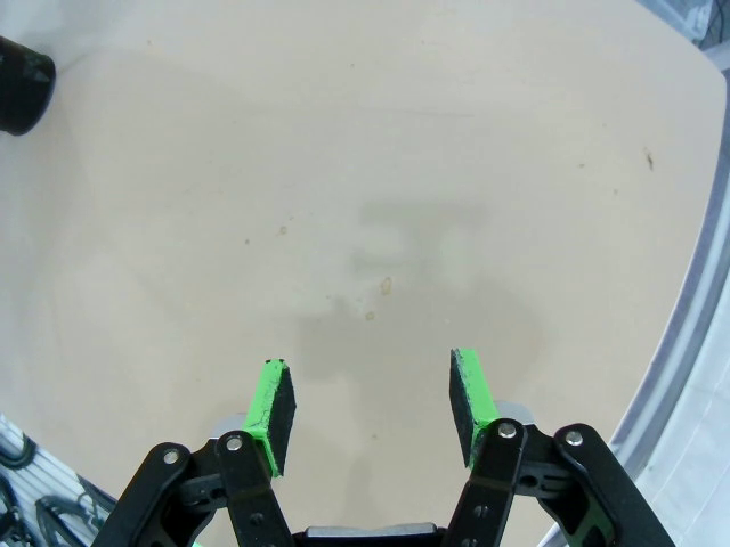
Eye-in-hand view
Input: Please tell me the depth of the point at (155, 508) as seen from the camera. Round it.
Output: Approx. 7 centimeters.
Input: So how far away from us is the point at (632, 115) in this picture? Round it.
Output: Approx. 25 centimeters.
Input: What depth does the camera see the point at (114, 480) at? Round it.
Output: Approx. 29 centimeters.
Input: Which of the point at (557, 445) and the point at (499, 311) is at the front, depth-wise?
Output: The point at (557, 445).
